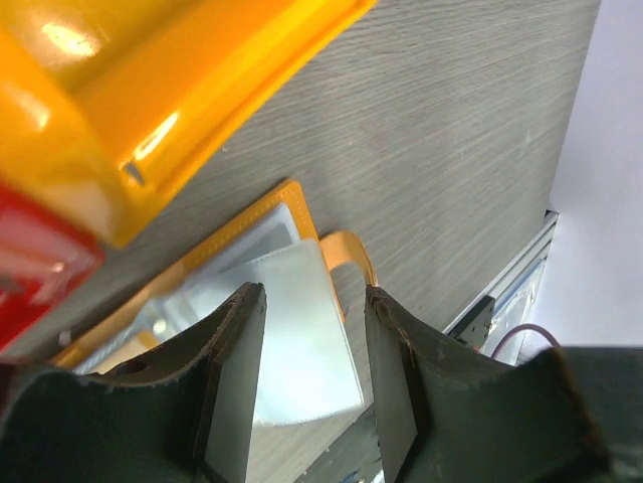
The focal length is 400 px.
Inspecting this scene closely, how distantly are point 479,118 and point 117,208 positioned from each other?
264 millimetres

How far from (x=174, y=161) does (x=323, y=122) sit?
95 millimetres

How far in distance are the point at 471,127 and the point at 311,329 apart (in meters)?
0.194

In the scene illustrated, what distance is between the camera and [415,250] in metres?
0.276

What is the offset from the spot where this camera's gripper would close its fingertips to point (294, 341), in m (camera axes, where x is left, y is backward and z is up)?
(0.008, -0.015, -0.022)

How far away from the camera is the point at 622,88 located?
0.427 metres

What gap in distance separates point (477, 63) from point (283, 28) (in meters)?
0.200

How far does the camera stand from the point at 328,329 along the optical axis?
164 mm

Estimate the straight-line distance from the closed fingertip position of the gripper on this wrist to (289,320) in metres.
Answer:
0.020

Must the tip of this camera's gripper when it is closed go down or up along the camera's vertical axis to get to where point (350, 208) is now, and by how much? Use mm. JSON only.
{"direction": "up", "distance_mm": 36}

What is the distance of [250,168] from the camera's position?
0.154 metres

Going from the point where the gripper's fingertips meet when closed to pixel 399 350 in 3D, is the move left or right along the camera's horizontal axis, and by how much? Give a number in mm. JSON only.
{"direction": "right", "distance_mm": 20}

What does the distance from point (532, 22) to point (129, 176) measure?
324mm

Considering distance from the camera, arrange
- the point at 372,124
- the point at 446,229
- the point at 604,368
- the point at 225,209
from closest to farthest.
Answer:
the point at 604,368
the point at 225,209
the point at 372,124
the point at 446,229

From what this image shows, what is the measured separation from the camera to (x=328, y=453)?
28.8cm

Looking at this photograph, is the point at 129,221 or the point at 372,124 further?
the point at 372,124

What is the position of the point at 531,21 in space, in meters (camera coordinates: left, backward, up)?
(-0.154, -0.288, 0.164)

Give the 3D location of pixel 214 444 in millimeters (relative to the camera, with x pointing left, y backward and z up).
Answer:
(21, -78, -40)

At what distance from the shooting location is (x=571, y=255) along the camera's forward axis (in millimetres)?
564

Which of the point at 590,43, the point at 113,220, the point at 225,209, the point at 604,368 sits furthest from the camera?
the point at 590,43

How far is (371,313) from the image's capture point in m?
0.129

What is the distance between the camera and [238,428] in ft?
0.329

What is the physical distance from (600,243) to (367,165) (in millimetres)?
480

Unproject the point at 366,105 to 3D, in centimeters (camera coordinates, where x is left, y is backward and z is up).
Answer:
(-2.1, -18.9, 6.6)

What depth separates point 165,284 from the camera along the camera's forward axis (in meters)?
0.144

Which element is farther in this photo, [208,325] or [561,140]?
[561,140]

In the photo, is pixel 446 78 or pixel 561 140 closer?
pixel 446 78
